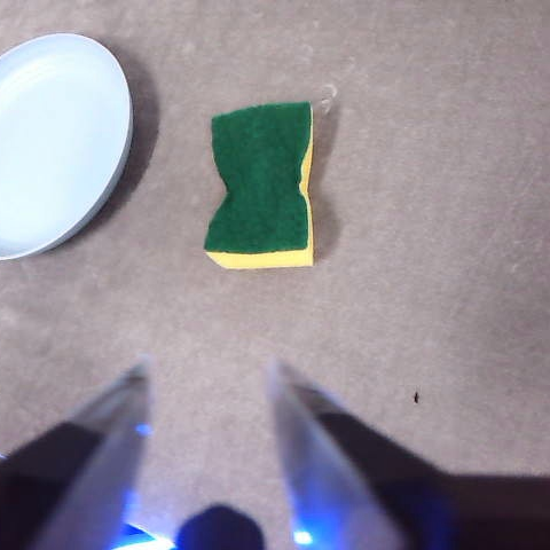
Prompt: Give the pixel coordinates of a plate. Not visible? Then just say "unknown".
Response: column 33, row 142

